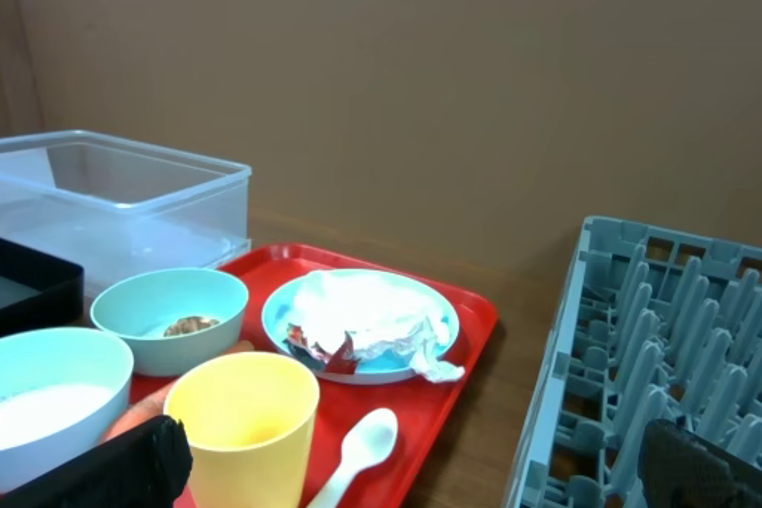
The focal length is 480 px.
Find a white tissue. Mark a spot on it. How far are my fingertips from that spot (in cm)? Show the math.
Where the fingertips would meet: pixel (409, 441), depth ≈ 9.5 cm
White tissue: pixel (375, 312), depth ≈ 43.1 cm
Forward = object depth − fingertip depth = 43.1 − 9.5 = 33.6 cm
Right of the fingertips ≈ -3.2 cm
Down from the fingertips ≈ 0.8 cm
Total distance = √(forward² + right² + down²) = √(33.6² + (-3.2)² + 0.8²) = 33.8 cm
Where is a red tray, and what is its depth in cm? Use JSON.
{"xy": [421, 401], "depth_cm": 38.3}
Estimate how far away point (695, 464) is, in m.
0.077
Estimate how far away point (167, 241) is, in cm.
48.7
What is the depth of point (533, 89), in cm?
54.9
